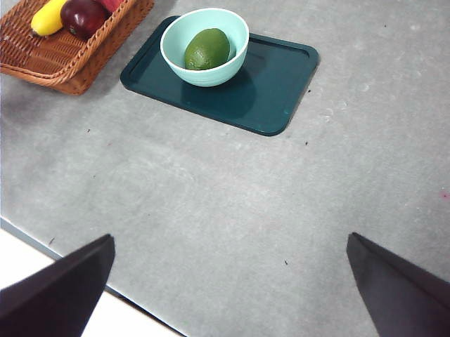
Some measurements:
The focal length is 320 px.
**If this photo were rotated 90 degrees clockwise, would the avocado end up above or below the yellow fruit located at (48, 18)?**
below

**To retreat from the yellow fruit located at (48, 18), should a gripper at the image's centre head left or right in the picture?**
right

